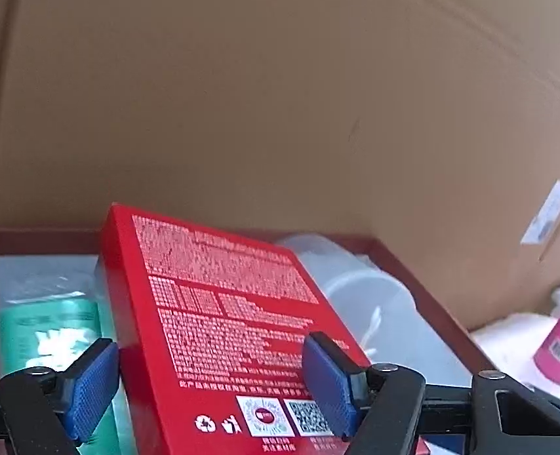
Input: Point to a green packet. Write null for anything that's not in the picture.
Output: (50, 344)
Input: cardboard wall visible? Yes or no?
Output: Yes.
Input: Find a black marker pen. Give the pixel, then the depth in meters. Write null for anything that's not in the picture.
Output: null
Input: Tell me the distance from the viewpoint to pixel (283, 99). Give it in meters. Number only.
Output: 0.276
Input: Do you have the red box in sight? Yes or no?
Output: Yes.
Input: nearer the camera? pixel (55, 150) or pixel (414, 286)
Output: pixel (55, 150)
